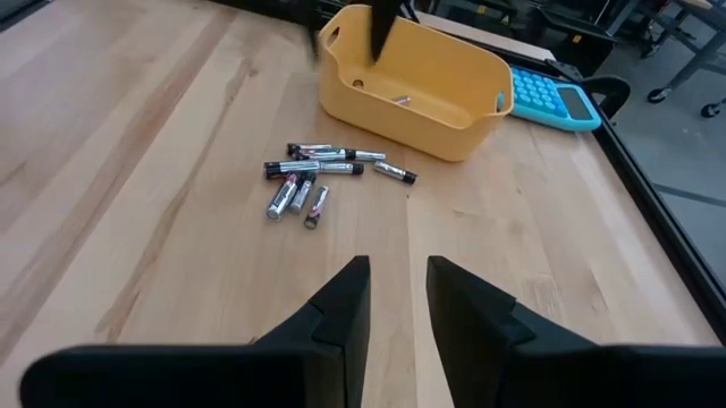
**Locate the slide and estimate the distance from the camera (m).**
not found

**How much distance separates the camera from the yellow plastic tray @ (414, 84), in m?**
0.491

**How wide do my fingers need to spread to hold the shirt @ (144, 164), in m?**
no shirt visible

